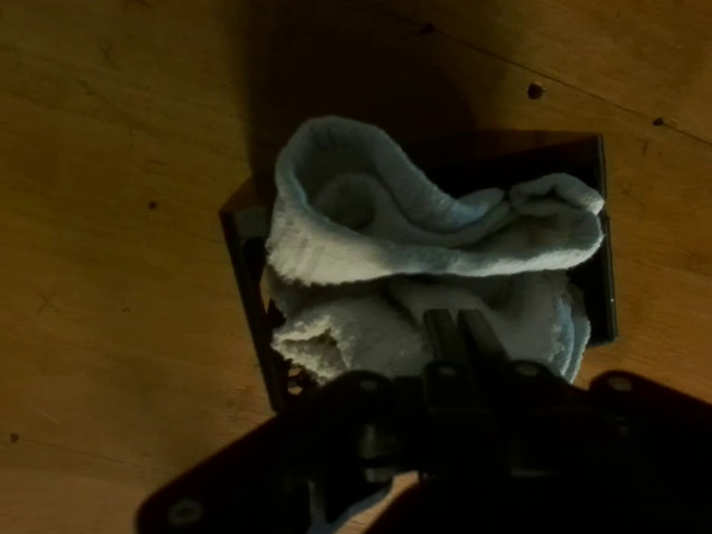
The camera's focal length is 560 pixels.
depth to the spot at (194,277): 0.328 m
distance camera to the spot at (175,107): 0.304 m
true distance the spot at (89,128) to the spot at (198,258): 0.091 m
distance from camera to the spot at (213,408): 0.350 m
measured depth of the spot at (45,168): 0.305 m
the spot at (650,16) camera distance: 0.313 m
the spot at (89,128) z distance from camera: 0.302 m
the spot at (650,16) ↔ the spot at (194,277) distance: 0.299 m
